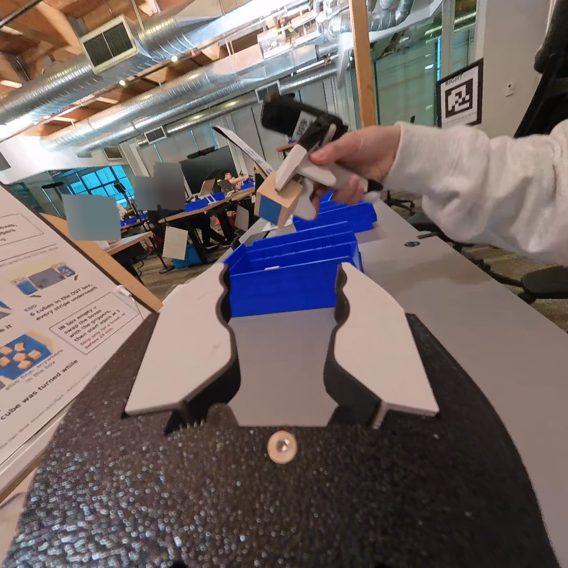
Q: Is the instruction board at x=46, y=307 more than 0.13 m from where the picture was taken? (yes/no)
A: yes
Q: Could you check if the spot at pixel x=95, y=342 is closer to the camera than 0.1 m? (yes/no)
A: no
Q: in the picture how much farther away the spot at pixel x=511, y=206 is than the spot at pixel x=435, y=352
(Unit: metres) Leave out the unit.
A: 0.223
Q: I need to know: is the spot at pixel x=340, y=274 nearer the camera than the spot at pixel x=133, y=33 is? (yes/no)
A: yes
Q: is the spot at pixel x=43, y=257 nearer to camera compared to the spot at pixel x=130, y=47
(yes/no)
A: yes
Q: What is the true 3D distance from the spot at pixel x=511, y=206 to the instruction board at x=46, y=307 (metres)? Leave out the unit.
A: 0.567
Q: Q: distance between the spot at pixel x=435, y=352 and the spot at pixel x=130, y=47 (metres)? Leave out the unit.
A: 4.281
